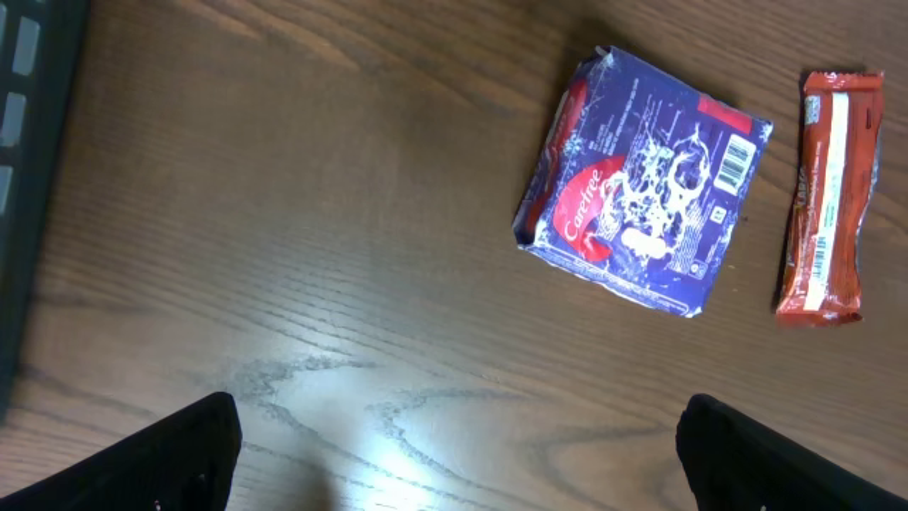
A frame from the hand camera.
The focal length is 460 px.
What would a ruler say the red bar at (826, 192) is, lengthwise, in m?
Probably 0.180 m.
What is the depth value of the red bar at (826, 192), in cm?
The depth is 32.0 cm.
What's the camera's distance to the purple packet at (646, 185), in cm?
It's roughly 26.0 cm from the lens.
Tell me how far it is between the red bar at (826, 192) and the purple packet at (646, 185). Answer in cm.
My estimate is 16.4 cm.
